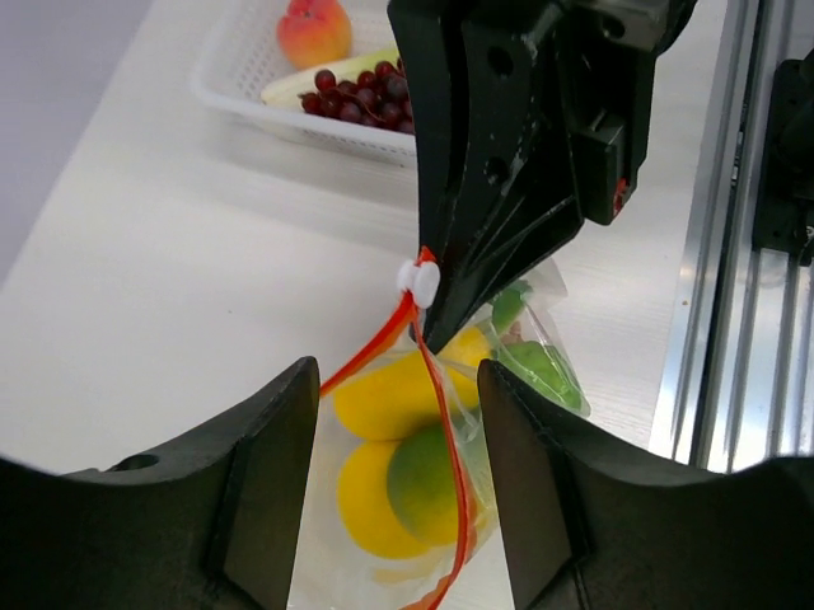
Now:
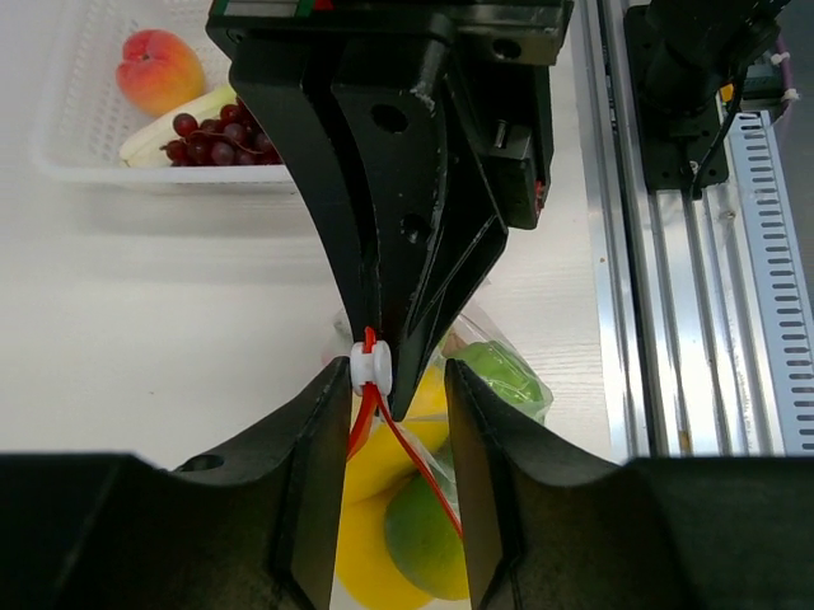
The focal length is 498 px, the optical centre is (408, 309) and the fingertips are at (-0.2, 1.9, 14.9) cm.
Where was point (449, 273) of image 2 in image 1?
[517, 234]
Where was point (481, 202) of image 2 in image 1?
[563, 180]
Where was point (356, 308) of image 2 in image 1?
[428, 233]
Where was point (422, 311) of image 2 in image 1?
[484, 259]
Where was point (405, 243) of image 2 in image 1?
[484, 183]
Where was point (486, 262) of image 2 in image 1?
[554, 242]
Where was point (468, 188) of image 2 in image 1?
[555, 160]
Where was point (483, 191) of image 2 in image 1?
[567, 166]
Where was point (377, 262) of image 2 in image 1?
[456, 196]
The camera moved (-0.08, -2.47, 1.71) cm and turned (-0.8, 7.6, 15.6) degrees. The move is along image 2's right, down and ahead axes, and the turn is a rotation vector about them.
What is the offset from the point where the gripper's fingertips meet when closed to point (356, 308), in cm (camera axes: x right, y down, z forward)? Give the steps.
In image 1: (428, 233)
Lens distortion: small
With the camera's turn undone = (428, 233) rotated by (0.8, -7.6, -15.6) degrees = (340, 232)
Shift in y = 232 - 308 = -76 px
Pixels from centre = 232 - 309 = -77 px
Depth = (focal length * move down - pixels from centre * move ahead) / shift = (498 * (-2.47) - (-77) * 1.71) / (-76) = (-1230.06 - (-131.67)) / (-76) = -1098.39 / (-76) = 14.5 cm
Right of the camera = (x - centre x) * depth / focal length = (356 - 408) * 14.5 / 498 = -1.5 cm
Down from the camera = (y - centre y) * depth / focal length = (308 - 309) * 14.5 / 498 = 0.0 cm
From the fingertips = (right, down, depth) - fingertips = (-1.5, 0.0, 14.5) - (-0.2, 1.9, 14.9) = (-1.3, -1.9, -0.4) cm
Between the fingers? maybe
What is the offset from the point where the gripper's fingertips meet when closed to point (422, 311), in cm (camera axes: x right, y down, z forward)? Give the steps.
In image 1: (484, 259)
Lens distortion: small
With the camera's turn undone = (484, 259) rotated by (0.8, -7.6, -15.6) degrees = (401, 243)
Shift in y = 243 - 311 = -68 px
Pixels from centre = 243 - 309 = -66 px
Depth = (focal length * move down - pixels from centre * move ahead) / shift = (498 * (-2.47) - (-66) * 1.71) / (-68) = (-1230.06 - (-112.86)) / (-68) = -1117.2 / (-68) = 16.4 cm
Right of the camera = (x - centre x) * depth / focal length = (422 - 408) * 16.4 / 498 = 0.5 cm
Down from the camera = (y - centre y) * depth / focal length = (311 - 309) * 16.4 / 498 = 0.1 cm
From the fingertips = (right, down, depth) - fingertips = (0.5, 0.1, 16.4) - (-0.2, 1.9, 14.9) = (0.7, -1.8, 1.5) cm
Between the fingers? no
